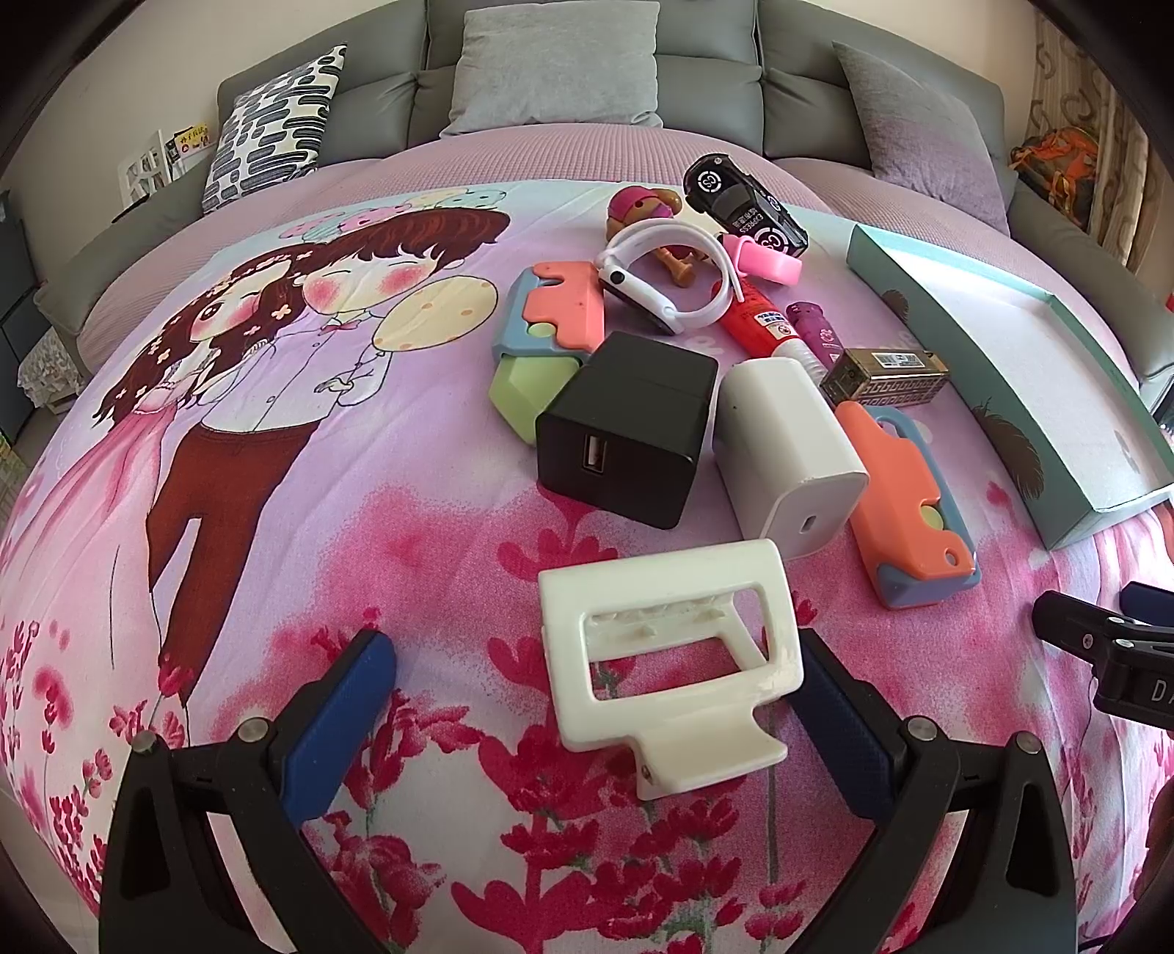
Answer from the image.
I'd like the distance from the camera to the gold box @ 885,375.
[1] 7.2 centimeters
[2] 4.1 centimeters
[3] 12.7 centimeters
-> 3
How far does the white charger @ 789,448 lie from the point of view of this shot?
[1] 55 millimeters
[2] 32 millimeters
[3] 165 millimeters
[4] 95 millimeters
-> 4
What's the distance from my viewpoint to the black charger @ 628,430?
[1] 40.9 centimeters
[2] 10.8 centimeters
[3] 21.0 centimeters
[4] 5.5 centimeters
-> 2
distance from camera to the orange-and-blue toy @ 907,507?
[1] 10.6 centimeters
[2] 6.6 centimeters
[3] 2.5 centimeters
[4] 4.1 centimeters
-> 1
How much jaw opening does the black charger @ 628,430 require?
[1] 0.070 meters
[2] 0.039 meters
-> 2
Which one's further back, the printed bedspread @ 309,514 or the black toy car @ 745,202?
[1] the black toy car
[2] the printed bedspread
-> 1
